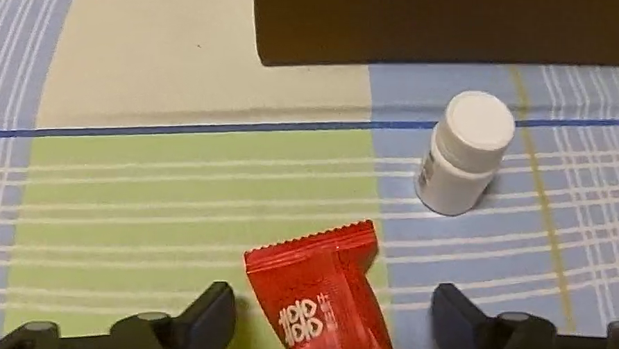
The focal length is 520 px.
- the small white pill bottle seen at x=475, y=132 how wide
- 2.5 centimeters.
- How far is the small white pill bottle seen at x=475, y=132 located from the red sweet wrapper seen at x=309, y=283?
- 7.3 centimeters.
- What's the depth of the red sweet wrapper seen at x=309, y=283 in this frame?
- 16.5 centimeters.
